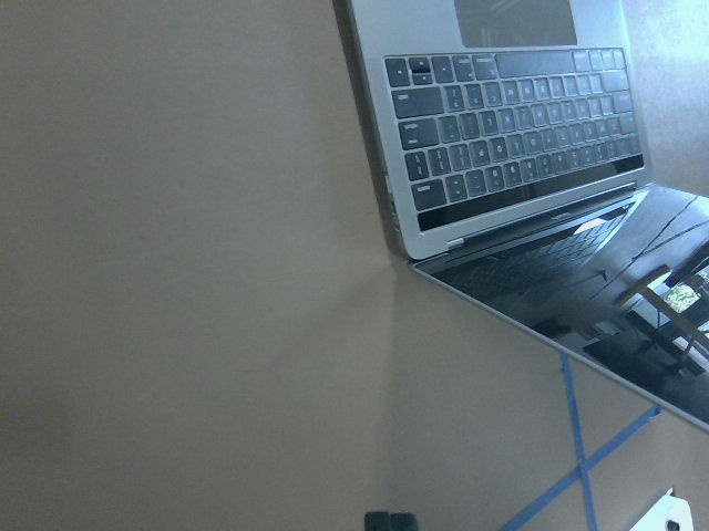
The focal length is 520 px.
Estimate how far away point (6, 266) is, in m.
0.200
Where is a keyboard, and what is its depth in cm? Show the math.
Location: (493, 124)
Endpoints: (503, 52), (529, 196)
Span in the image = √((529 - 503)² + (196 - 52)²) = 146 px
True span ≈ 10.3 cm
Depth = focal length × true span / span in the image = 520 × 10.3 / 146 = 36.7 cm
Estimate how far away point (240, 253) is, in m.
0.255
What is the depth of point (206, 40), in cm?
25.0
